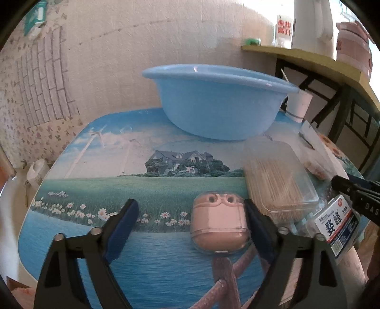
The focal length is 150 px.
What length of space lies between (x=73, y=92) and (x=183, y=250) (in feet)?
2.915

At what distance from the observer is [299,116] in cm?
28.4

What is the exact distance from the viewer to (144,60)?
1.704 ft

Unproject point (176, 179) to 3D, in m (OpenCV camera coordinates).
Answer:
(-0.013, 0.019, 0.146)

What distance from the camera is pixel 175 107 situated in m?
0.177

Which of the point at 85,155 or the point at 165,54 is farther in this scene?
the point at 165,54

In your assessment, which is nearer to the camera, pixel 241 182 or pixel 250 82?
pixel 250 82

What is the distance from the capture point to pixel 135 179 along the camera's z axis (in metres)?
0.147

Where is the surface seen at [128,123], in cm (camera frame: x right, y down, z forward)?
(-11.5, -7.2, 25.4)

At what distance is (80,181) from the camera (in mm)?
140

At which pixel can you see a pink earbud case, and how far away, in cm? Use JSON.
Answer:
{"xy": [220, 228], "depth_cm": 8.0}

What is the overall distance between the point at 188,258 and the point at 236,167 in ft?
0.358

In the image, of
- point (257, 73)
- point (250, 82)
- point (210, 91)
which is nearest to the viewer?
point (250, 82)

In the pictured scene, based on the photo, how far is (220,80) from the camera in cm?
11.0

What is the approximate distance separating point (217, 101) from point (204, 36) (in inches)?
23.10

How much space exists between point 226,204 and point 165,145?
0.126 metres

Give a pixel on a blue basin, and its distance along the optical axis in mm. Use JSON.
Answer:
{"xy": [221, 104], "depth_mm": 143}

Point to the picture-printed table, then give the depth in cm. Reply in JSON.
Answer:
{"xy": [100, 190], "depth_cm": 13.2}

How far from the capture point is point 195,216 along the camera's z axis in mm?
92

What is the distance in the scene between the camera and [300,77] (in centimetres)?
43.8
